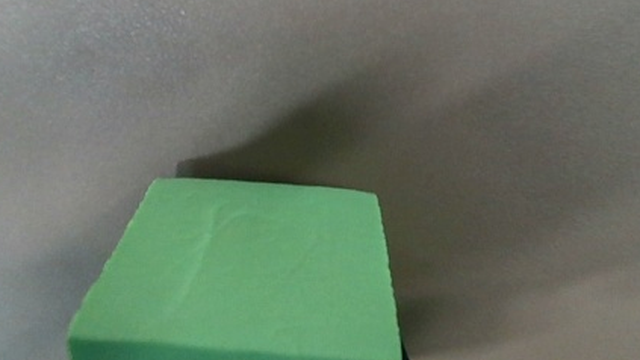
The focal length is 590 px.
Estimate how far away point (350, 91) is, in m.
0.146
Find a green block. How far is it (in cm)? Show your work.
Pixel: (235, 344)
Opposite edges: (70, 328), (397, 328)
Apparent span = 397 - 70 = 327 px
Real span ≈ 5.6 cm
Distance = focal length × real span / apparent span = 590 × 5.6 / 327 = 10.1 cm
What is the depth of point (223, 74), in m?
0.150
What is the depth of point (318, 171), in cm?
15.6
